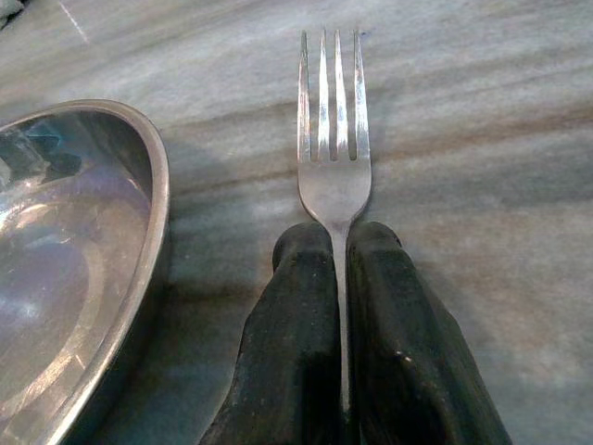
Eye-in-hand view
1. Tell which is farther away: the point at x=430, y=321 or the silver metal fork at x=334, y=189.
The silver metal fork at x=334, y=189
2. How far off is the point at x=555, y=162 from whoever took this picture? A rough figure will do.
About 4 inches
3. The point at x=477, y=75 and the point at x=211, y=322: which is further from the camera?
The point at x=477, y=75
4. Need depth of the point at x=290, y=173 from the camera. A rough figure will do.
About 5 inches
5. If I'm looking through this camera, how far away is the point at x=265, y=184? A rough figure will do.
About 5 inches
